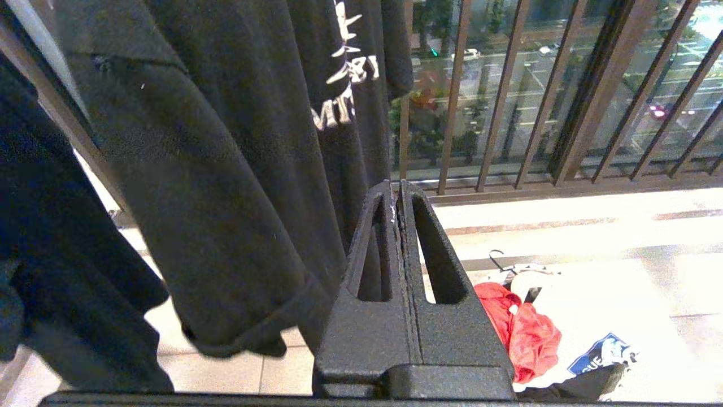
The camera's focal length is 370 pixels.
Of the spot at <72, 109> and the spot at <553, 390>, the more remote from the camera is the spot at <72, 109>.
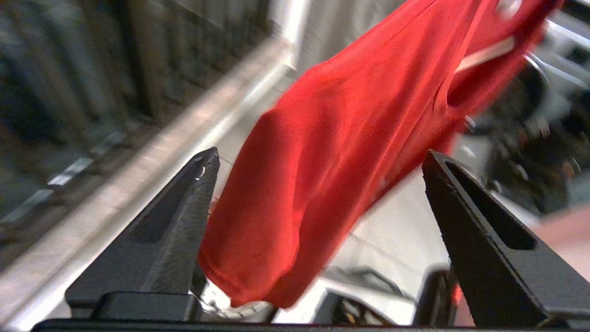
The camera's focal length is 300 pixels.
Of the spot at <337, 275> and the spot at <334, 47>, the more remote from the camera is the spot at <337, 275>.
